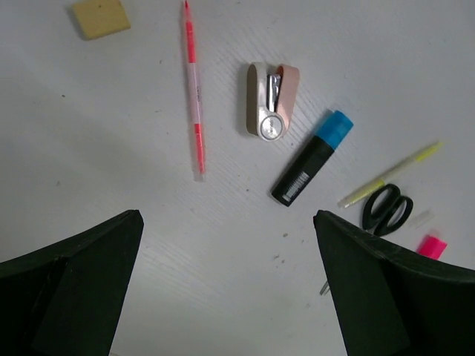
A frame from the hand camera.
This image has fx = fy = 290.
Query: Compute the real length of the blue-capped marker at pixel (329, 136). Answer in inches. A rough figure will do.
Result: 4
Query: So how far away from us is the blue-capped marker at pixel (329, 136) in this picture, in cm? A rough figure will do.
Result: 28
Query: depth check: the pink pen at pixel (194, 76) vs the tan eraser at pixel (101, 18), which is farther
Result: pink pen
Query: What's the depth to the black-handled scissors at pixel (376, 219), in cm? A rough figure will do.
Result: 34
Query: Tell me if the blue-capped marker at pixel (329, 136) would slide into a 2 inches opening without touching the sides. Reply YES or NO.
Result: YES.
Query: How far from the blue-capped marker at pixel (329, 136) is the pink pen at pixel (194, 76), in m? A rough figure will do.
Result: 0.14
